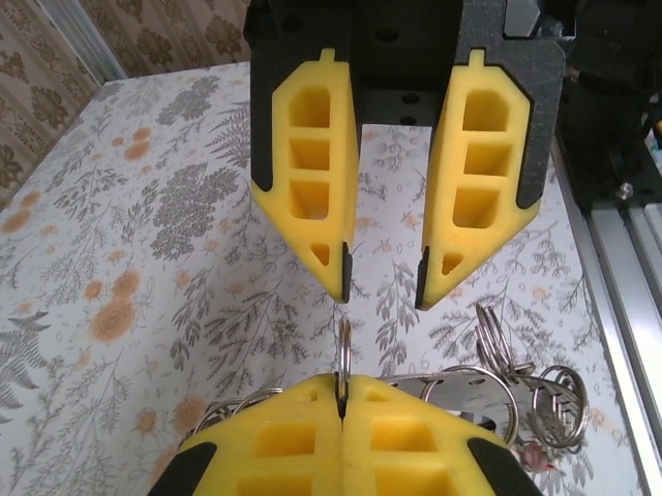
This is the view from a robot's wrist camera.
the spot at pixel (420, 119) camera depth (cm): 15
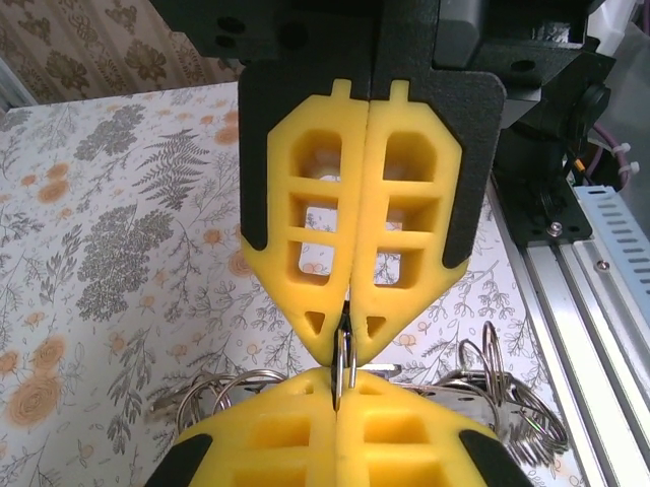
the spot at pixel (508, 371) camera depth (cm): 31
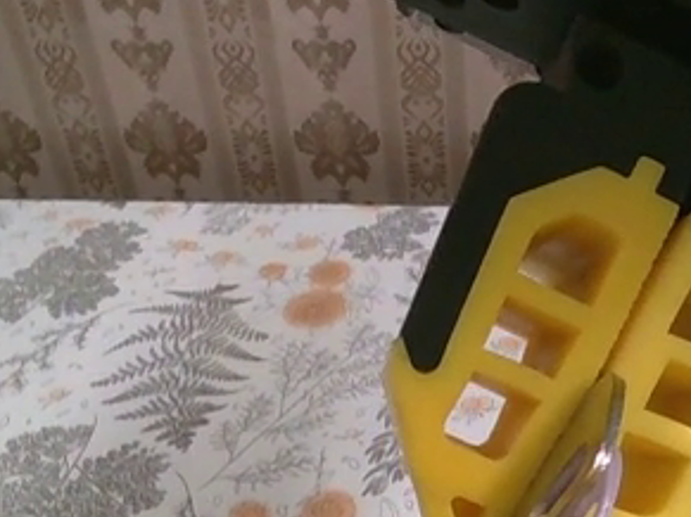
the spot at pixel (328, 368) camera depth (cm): 55
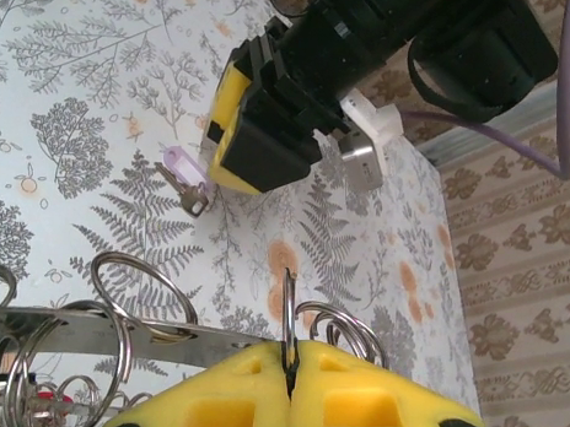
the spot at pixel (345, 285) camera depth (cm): 50
